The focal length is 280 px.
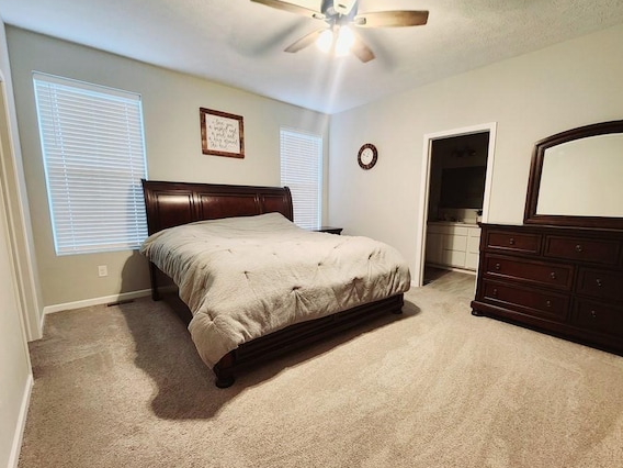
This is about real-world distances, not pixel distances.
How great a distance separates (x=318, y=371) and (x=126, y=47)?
346 centimetres

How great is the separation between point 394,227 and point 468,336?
1.93m

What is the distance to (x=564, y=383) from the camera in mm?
1679

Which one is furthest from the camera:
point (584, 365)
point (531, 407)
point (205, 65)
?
point (205, 65)

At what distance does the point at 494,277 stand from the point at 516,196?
896 mm

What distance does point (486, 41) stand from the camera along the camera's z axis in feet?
8.21

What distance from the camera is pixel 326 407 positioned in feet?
5.06

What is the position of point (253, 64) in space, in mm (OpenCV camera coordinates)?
(-602, -1801, 3120)

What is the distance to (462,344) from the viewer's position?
2.19 meters

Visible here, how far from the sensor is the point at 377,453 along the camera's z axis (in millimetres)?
1245

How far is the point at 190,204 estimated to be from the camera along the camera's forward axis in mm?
3521

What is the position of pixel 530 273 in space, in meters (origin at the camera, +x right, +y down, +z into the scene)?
(1.96, 0.35, 2.40)

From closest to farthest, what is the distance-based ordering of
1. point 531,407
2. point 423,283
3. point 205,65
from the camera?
point 531,407 → point 205,65 → point 423,283

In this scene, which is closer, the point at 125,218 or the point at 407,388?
the point at 407,388

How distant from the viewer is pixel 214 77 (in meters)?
3.52

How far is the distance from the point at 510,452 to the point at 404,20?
2.54 metres

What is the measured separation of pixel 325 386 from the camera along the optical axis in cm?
172

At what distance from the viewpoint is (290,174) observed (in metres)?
4.53

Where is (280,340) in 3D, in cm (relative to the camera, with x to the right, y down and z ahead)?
(-21, 75, 196)

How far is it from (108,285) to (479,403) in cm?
364

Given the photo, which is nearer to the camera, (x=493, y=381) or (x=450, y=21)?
(x=493, y=381)

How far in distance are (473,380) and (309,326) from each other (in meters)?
1.15

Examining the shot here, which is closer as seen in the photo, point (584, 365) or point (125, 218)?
point (584, 365)
